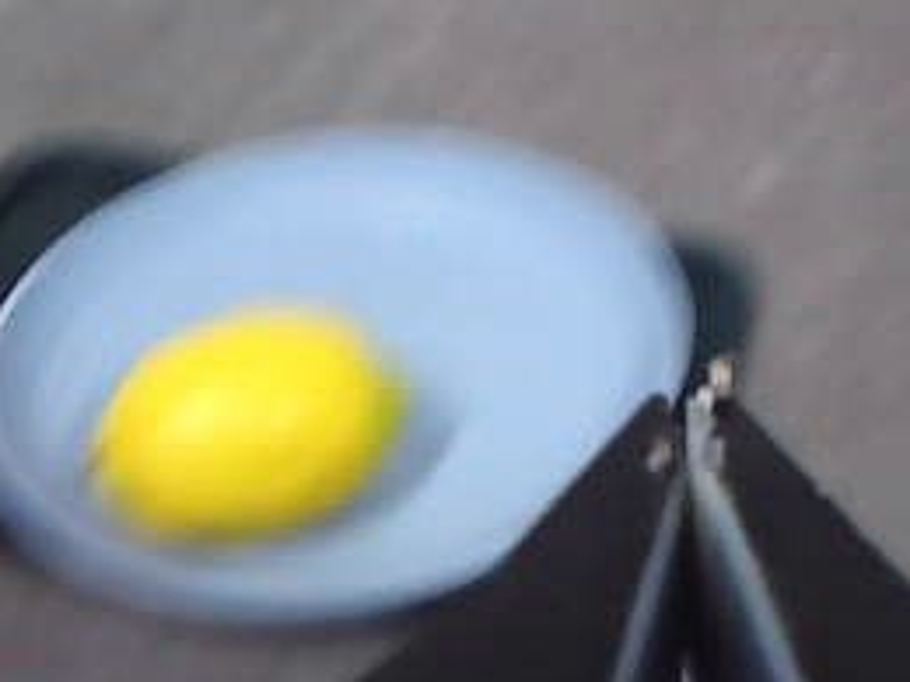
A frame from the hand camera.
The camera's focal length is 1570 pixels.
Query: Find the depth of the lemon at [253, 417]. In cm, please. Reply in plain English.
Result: The image puts the lemon at [253, 417] at a depth of 39.8 cm.
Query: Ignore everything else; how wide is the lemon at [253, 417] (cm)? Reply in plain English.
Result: To fit around the lemon at [253, 417], the fingers should spread 7.4 cm.
